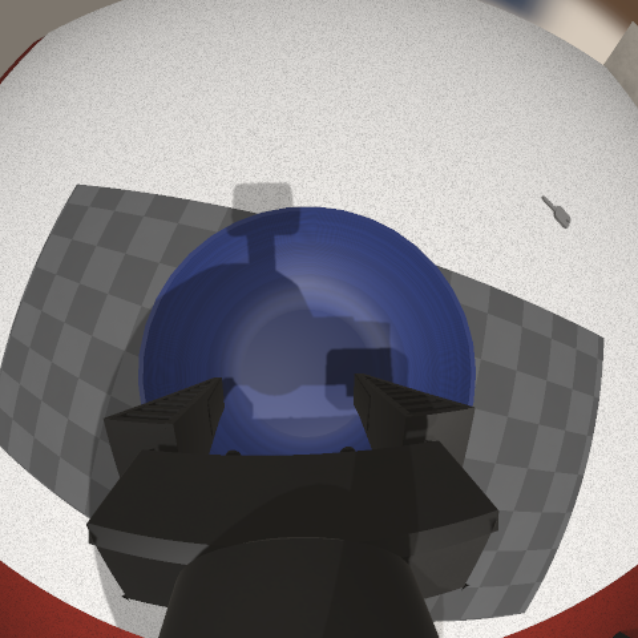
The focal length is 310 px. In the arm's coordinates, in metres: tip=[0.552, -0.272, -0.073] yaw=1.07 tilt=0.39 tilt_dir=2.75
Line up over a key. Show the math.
Key: at (558, 213)
Going straight down, the gripper lands at: (289, 392)
Error right in the image ~ 0.255 m
Error up in the image ~ 0.135 m
Image right, in the arm's axes = (cos(yaw), sin(yaw)) = (cos(1.07), sin(1.07)) = (0.480, 0.877)
Image up, in the arm's axes = (-sin(yaw), cos(yaw)) = (-0.877, 0.480)
Move = error right * image right + error up * image up = 0.255 * (0.480, 0.877) + 0.135 * (-0.877, 0.480) = (0.004, 0.288) m
New position = tip + move = (0.552, -0.272) + (0.004, 0.288) = (0.556, 0.016) m
Length of the move = sqrt(0.004**2 + 0.288**2) = 0.288 m
Lined up to begin with (within 0.02 m)? 0.288 >= 0.02, so no
